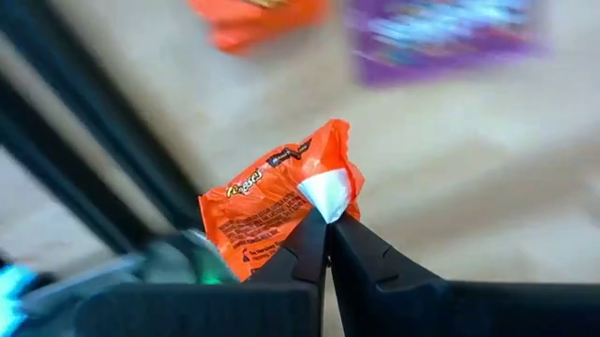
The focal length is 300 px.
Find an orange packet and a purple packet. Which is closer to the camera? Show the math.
Orange packet: at (273, 208), depth ≈ 10.8 cm
Purple packet: at (441, 33), depth ≈ 14.9 cm
Comparison: 10.8 < 14.9
Answer: orange packet
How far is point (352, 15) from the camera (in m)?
0.15
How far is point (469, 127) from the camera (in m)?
0.18
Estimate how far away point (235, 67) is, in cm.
16.6
